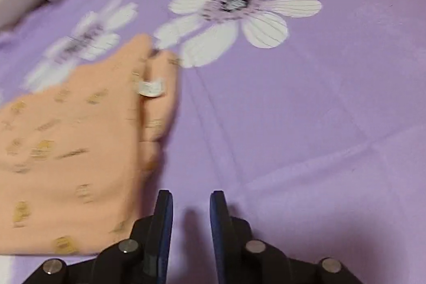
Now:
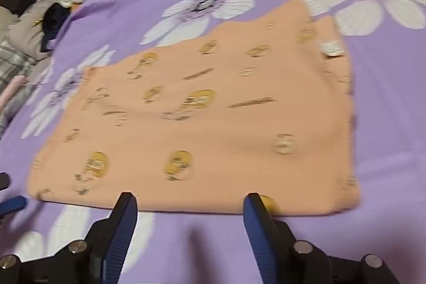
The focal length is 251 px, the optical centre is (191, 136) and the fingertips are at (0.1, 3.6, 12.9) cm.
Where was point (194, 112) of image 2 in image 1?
[35, 164]
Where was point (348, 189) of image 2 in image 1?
[121, 233]
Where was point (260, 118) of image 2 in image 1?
[72, 169]
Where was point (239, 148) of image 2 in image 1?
[56, 198]
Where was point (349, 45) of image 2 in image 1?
[182, 79]
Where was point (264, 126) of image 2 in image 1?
[73, 177]
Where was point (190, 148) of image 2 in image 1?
[27, 199]
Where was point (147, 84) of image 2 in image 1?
[13, 135]
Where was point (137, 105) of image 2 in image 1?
[2, 157]
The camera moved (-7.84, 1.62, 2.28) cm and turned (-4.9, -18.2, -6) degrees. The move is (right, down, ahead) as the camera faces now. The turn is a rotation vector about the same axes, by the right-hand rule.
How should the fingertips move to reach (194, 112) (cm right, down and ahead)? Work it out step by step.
Match in image 1: (35, 164)
Lens distortion: too large to triangulate
Estimated depth: about 21.1 cm
Right of the camera = (x - centre x) * depth / focal length = (194 - 191) * 21.1 / 251 = 0.3 cm
Down from the camera = (y - centre y) * depth / focal length = (112 - 136) * 21.1 / 251 = -2.0 cm
Offset = (right, down, depth) - fingertips = (0.3, -2.0, 21.1) - (0.1, 3.6, 12.9) = (0.2, -5.6, 8.2) cm
Between the fingers? no
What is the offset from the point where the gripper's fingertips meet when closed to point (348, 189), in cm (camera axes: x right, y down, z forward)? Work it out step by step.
Match in image 1: (121, 233)
Lens distortion: too large to triangulate
Estimated depth: about 11.6 cm
Right of the camera: about 8.6 cm
Down from the camera: about 2.9 cm
Offset = (right, down, depth) - fingertips = (8.6, 2.9, 11.6) - (0.1, 3.6, 12.9) = (8.5, -0.7, -1.3) cm
Between the fingers? no
